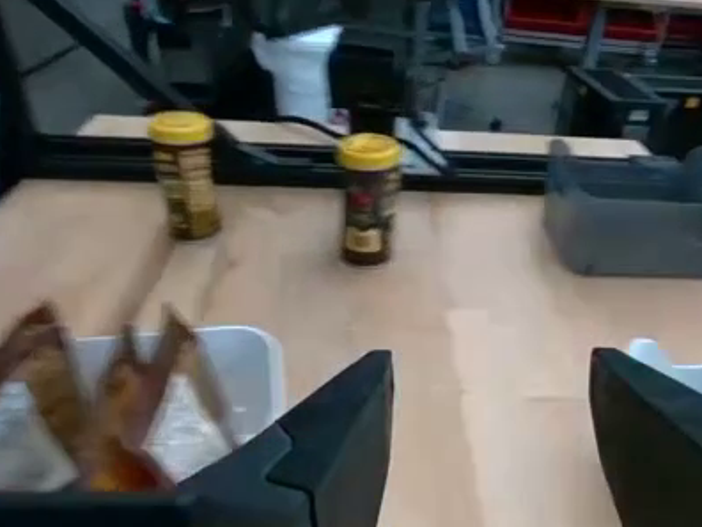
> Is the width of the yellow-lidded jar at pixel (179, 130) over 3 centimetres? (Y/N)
Y
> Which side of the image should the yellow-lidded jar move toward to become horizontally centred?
right
